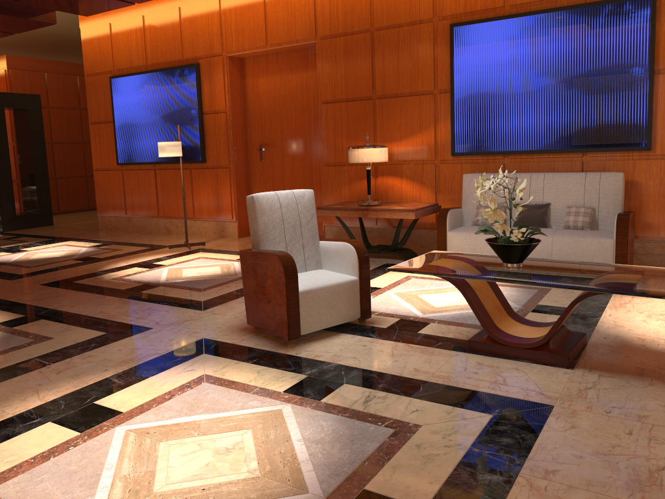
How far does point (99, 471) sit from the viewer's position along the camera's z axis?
7.60ft

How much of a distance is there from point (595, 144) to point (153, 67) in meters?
6.52

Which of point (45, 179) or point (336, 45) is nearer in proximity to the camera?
point (336, 45)

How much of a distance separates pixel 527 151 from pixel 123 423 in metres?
4.87

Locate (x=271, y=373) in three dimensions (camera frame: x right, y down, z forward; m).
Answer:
(-0.35, 0.84, 3.27)

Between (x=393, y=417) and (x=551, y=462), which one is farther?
(x=393, y=417)

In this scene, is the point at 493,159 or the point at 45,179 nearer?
the point at 493,159

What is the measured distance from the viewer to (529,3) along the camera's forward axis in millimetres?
5972

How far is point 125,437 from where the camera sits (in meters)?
2.59

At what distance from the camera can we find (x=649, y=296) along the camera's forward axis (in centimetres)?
280

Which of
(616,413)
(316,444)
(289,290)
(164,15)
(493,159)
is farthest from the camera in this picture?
(164,15)

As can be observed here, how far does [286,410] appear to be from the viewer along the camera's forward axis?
2.80m

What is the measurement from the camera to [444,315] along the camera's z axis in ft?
14.0

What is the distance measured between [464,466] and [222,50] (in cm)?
720

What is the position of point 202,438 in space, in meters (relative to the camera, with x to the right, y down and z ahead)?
(-0.57, 0.94, 2.55)

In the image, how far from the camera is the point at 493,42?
614cm

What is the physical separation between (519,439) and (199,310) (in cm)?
292

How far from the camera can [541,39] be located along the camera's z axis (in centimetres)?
589

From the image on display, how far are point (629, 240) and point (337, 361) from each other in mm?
3225

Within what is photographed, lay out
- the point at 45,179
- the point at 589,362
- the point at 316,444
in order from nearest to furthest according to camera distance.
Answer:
the point at 316,444, the point at 589,362, the point at 45,179

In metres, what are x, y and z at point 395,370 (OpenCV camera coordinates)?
(0.35, 0.81, 3.25)

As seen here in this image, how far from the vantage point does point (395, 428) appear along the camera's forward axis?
2.58 metres

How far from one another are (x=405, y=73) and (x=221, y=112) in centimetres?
295
